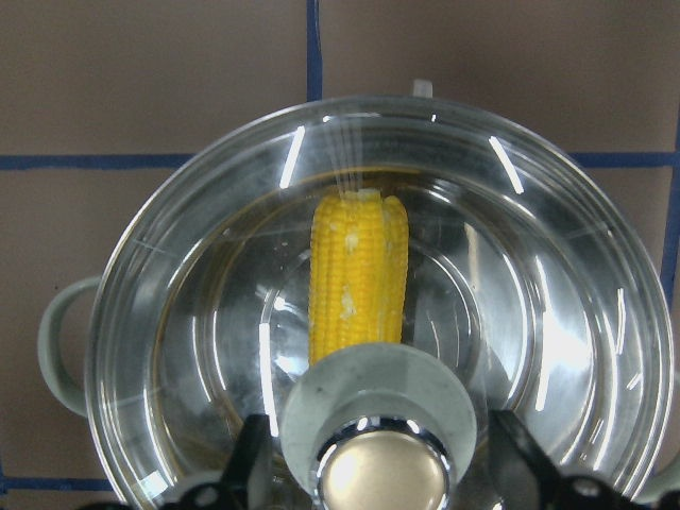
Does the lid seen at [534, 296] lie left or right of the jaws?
Should be right.

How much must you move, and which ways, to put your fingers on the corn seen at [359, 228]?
Go 0.4 cm left, 6.3 cm up and 8.6 cm forward.

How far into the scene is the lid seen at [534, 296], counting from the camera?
It's roughly 28.3 cm from the lens.

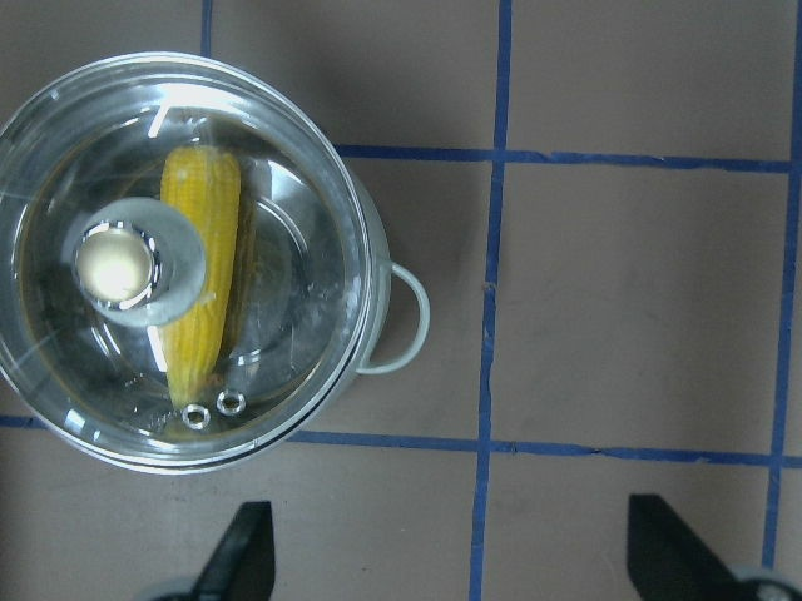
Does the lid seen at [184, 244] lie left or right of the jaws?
Should be left.

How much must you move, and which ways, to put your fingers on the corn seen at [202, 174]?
Go 14.8 cm left, 11.9 cm up and 23.9 cm forward.

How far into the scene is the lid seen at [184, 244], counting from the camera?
It's roughly 32.7 cm from the lens.

